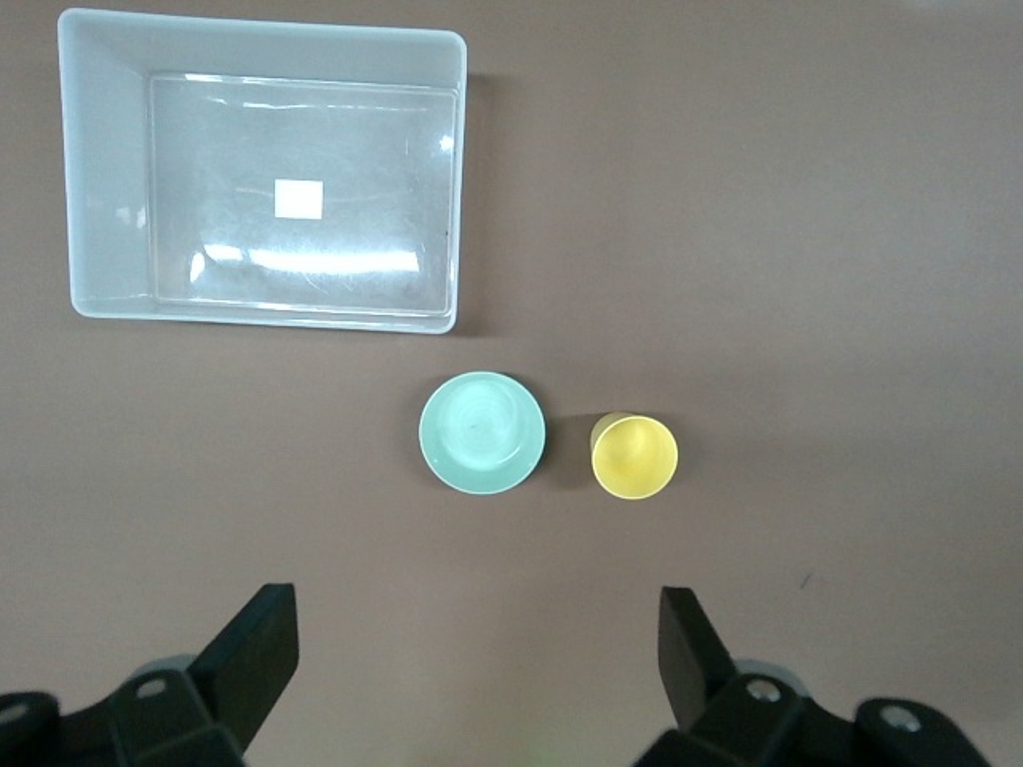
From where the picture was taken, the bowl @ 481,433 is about 0.635 m away.
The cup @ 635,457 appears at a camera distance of 0.602 m.
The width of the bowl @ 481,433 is 0.125 m.
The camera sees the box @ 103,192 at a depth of 0.540 m.
